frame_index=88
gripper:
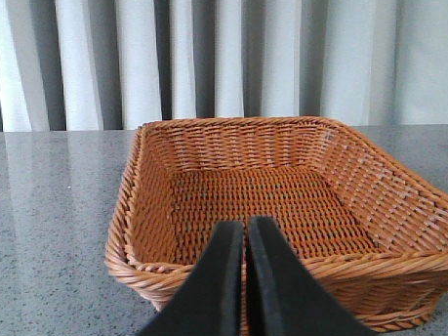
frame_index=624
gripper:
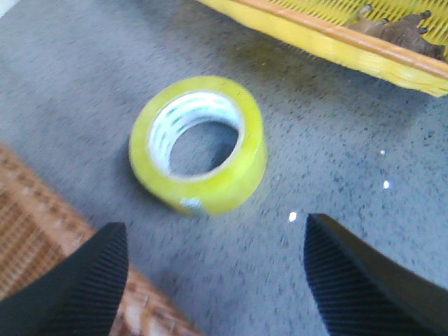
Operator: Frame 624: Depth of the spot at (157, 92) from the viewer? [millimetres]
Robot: 372 mm
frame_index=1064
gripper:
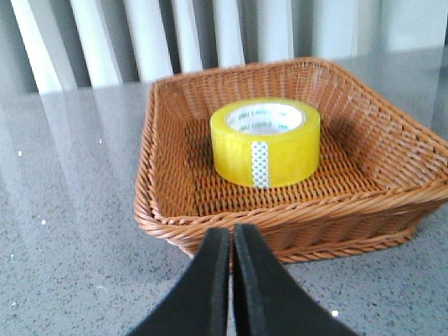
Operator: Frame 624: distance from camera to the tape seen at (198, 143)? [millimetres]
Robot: 332 mm
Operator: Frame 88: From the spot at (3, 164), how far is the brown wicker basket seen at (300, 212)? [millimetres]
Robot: 381 mm
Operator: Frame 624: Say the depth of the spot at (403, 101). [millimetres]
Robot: 299 mm
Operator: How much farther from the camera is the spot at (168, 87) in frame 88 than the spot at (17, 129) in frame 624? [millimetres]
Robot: 383 mm
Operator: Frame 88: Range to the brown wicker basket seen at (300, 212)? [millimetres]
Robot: 456 mm
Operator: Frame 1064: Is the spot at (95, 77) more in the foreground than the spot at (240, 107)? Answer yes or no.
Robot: no
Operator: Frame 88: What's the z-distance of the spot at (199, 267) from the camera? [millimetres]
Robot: 92 mm
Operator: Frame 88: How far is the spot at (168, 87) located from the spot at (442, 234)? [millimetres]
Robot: 530 mm
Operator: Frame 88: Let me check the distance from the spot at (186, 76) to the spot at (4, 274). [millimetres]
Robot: 434 mm
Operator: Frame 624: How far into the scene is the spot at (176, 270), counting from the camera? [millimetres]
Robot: 284 mm
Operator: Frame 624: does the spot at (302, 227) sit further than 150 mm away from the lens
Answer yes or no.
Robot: yes
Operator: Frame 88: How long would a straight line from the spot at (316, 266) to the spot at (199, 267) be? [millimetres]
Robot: 178 mm
